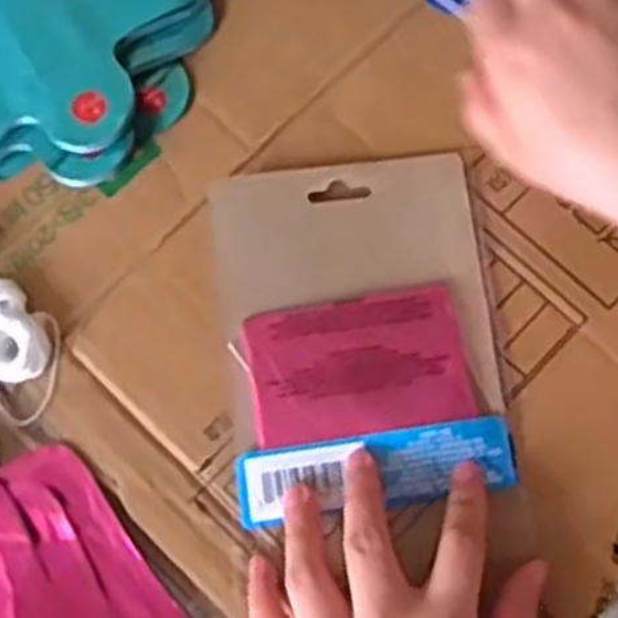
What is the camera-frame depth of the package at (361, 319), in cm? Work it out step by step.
Edge pixels: (333, 166), (390, 507)
Physical span parallel to the image plane ~ 14.9 cm
Span in pixels = sqrt((390 - 333)**2 + (507 - 166)**2) = 346 px
Focal length ~ 1040 px
Depth = focal length * physical span / span in pixels = 1040 * 14.9 / 346 = 44.8 cm
